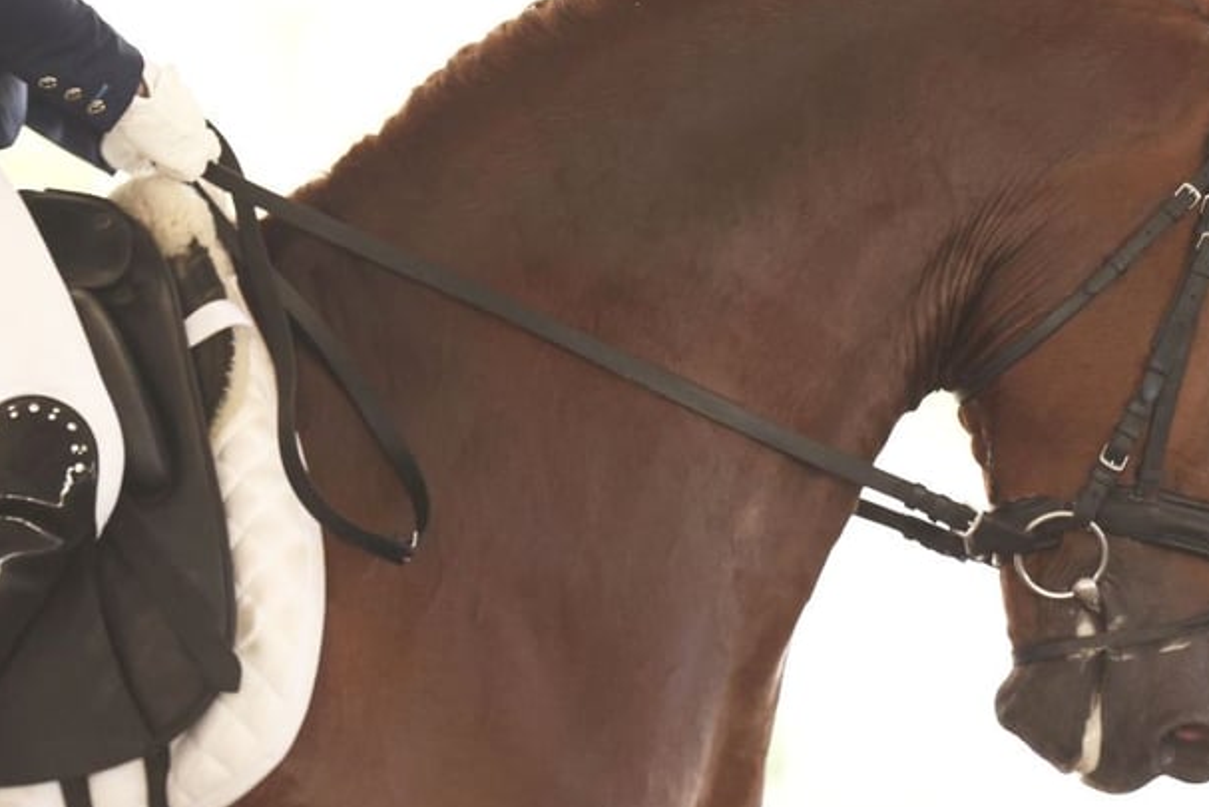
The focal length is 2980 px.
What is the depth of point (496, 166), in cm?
230.8
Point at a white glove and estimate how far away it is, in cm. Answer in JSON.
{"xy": [162, 130], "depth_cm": 223.3}
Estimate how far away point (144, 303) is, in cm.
218.0
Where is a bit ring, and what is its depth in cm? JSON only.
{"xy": [1084, 582], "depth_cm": 229.7}
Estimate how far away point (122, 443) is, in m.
2.094
